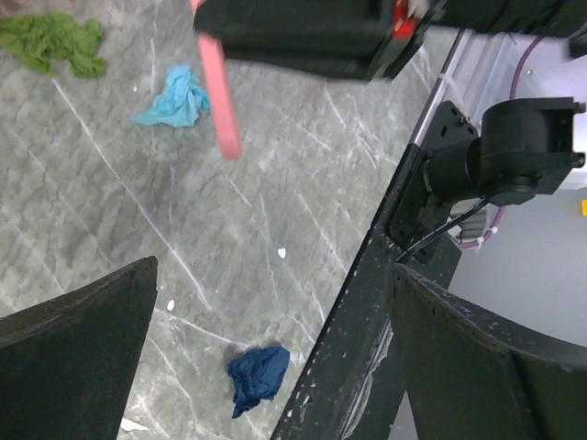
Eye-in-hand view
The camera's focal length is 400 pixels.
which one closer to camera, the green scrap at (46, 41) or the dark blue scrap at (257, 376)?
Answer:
green scrap
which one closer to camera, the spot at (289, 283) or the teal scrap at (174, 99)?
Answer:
teal scrap at (174, 99)
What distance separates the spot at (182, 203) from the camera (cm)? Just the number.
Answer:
31.8
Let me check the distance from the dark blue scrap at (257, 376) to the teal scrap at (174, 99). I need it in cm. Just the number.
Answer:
22.8
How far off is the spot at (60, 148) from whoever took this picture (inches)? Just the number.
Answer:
11.0
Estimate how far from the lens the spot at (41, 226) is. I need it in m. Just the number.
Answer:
0.267
